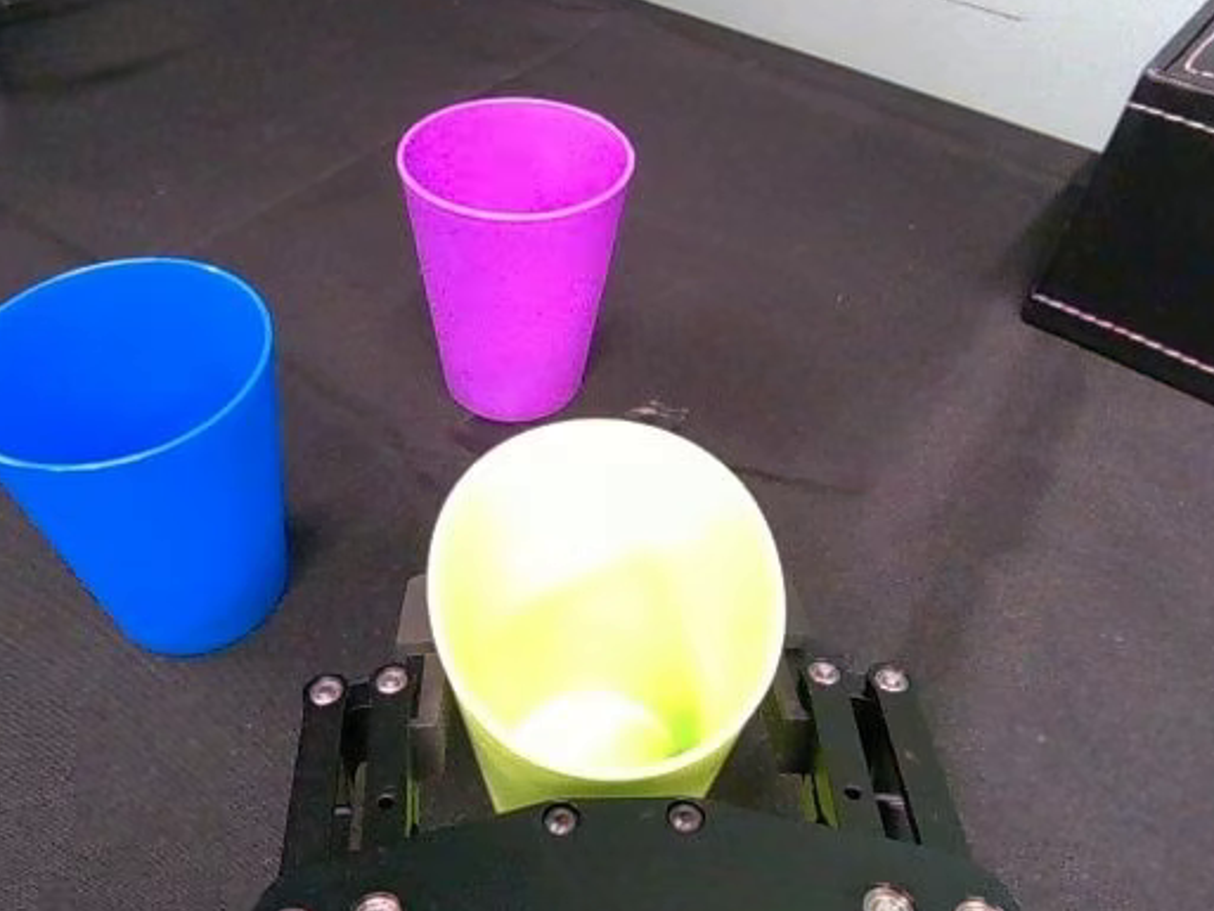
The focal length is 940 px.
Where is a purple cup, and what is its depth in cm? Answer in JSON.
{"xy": [509, 254], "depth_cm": 23.4}
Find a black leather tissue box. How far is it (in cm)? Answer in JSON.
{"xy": [1191, 211], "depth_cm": 27.8}
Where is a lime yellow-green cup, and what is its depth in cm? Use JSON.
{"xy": [604, 611], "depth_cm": 19.0}
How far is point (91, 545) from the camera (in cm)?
18.3
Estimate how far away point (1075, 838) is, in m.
0.201
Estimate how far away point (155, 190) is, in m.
0.379
